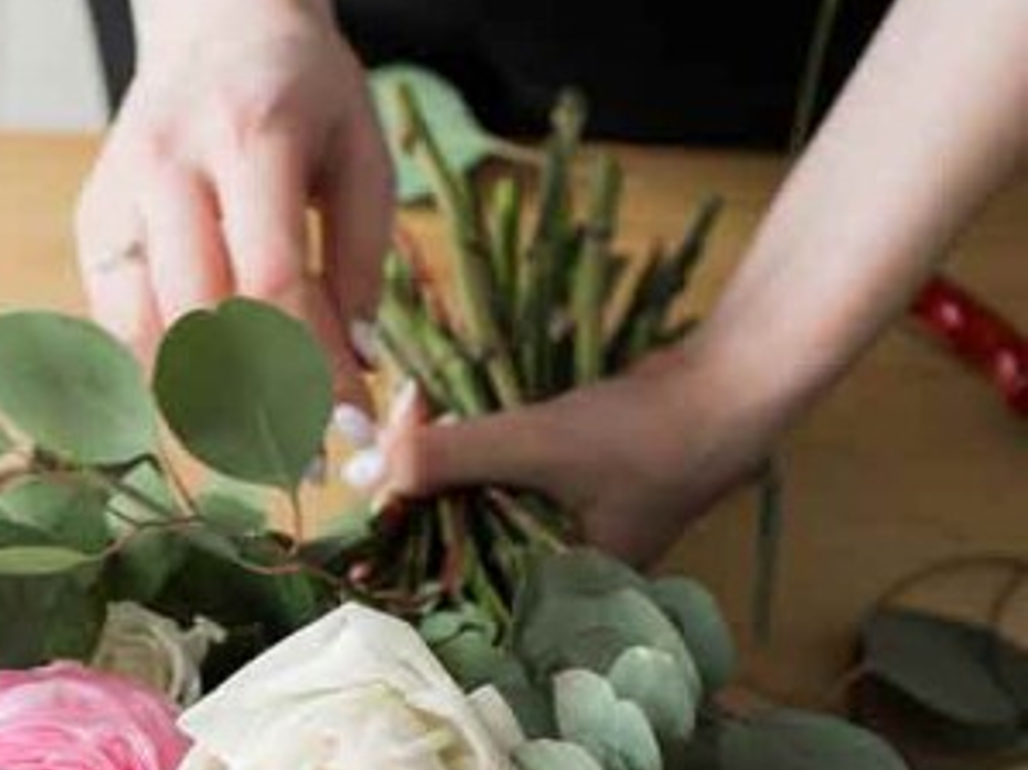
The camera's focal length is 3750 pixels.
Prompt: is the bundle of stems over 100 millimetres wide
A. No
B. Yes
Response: A

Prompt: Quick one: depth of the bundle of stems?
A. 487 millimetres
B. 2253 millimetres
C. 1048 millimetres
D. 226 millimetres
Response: C

